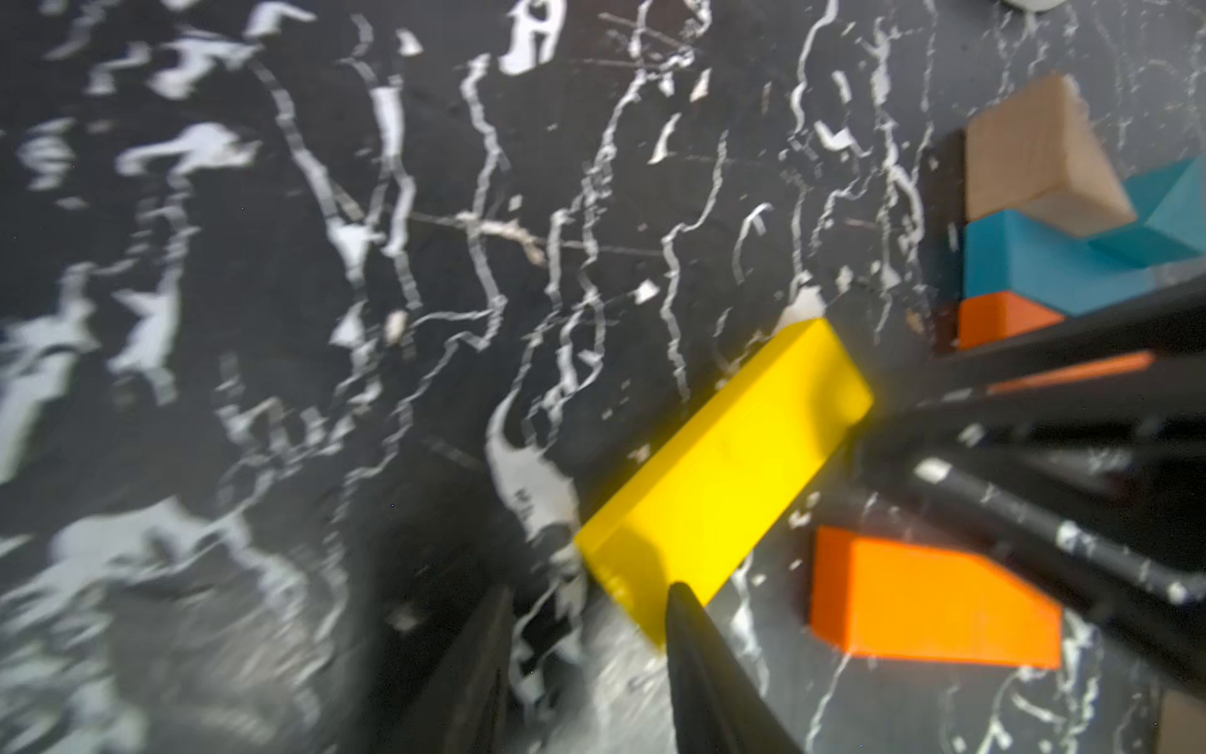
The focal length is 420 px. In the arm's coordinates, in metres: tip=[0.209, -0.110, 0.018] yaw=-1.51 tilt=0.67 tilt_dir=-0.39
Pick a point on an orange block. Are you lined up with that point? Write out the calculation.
Orange block: at (902, 601)
Spot straight below the gripper: (574, 586)
Error right in the picture ~ 0.092 m
Error up in the picture ~ -0.009 m
Picture right, in the arm's axes = (cos(yaw), sin(yaw)) = (cos(-1.51), sin(-1.51)) = (0.061, -0.998)
Picture up, in the arm's axes = (-sin(yaw), cos(yaw)) = (0.998, 0.061)
Move = error right * picture right + error up * picture up = 0.092 * (0.061, -0.998) + (-0.009) * (0.998, 0.061) = (-0.003, -0.092) m
Target = tip + move = (0.209, -0.110) + (-0.003, -0.092) = (0.206, -0.202) m
Length of the move = sqrt((-0.003)**2 + (-0.092)**2) = 0.092 m
Lined up (within 0.02 m)? 0.092 >= 0.02, so no
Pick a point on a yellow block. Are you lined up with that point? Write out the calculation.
Yellow block: at (688, 516)
Spot straight below the gripper: (574, 586)
Error right in the picture ~ 0.022 m
Error up in the picture ~ 0.019 m
Picture right, in the arm's axes = (cos(yaw), sin(yaw)) = (cos(-1.51), sin(-1.51)) = (0.061, -0.998)
Picture up, in the arm's axes = (-sin(yaw), cos(yaw)) = (0.998, 0.061)
Move = error right * picture right + error up * picture up = 0.022 * (0.061, -0.998) + 0.019 * (0.998, 0.061) = (0.020, -0.021) m
Target = tip + move = (0.209, -0.110) + (0.020, -0.021) = (0.229, -0.131) m
Length of the move = sqrt(0.020**2 + (-0.021)**2) = 0.029 m
Lined up (within 0.02 m)? 0.029 >= 0.02, so no
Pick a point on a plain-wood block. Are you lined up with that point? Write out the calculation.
Plain-wood block: at (1040, 171)
Spot straight below the gripper: (574, 586)
Error right in the picture ~ 0.158 m
Error up in the picture ~ 0.118 m
Picture right, in the arm's axes = (cos(yaw), sin(yaw)) = (cos(-1.51), sin(-1.51)) = (0.061, -0.998)
Picture up, in the arm's axes = (-sin(yaw), cos(yaw)) = (0.998, 0.061)
Move = error right * picture right + error up * picture up = 0.158 * (0.061, -0.998) + 0.118 * (0.998, 0.061) = (0.127, -0.150) m
Target = tip + move = (0.209, -0.110) + (0.127, -0.150) = (0.336, -0.260) m
Length of the move = sqrt(0.127**2 + (-0.150)**2) = 0.197 m
Lined up (within 0.02 m)? 0.197 >= 0.02, so no
